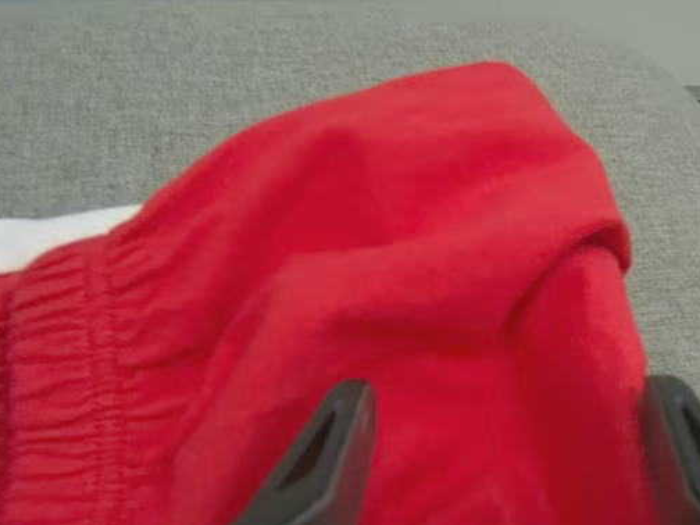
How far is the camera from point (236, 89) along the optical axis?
0.614ft

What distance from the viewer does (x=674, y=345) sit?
170mm

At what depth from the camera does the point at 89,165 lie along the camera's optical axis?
0.17 metres

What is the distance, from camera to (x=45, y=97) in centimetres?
17.4

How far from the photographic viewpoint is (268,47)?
0.20 meters

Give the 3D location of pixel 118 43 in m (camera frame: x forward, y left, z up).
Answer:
(0.188, 0.055, 0.053)

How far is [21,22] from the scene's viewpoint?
18.6 cm

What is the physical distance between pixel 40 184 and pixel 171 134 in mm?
30

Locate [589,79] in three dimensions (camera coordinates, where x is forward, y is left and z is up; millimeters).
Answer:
(231, -82, 63)

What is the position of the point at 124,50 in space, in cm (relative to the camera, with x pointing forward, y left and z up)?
(18.7, 5.4, 5.1)

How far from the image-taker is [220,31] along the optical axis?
19.8 centimetres

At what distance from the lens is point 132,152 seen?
0.558 ft

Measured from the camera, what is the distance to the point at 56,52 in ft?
0.60
